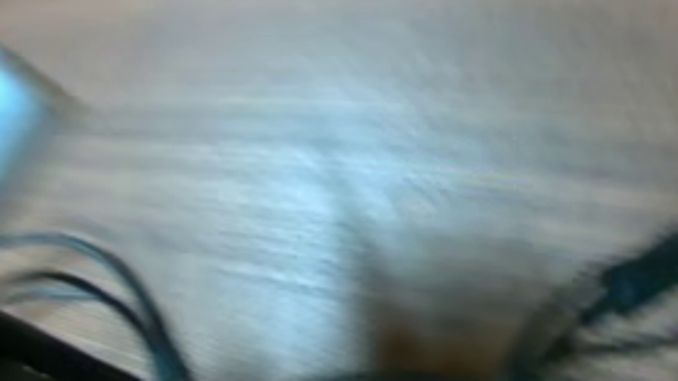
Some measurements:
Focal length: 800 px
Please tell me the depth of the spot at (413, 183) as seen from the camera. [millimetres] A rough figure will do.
Maybe 252 millimeters.
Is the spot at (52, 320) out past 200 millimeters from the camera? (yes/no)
Yes.
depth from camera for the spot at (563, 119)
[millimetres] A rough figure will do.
Somewhere near 231 millimeters.
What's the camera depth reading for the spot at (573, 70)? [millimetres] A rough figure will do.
234 millimeters.
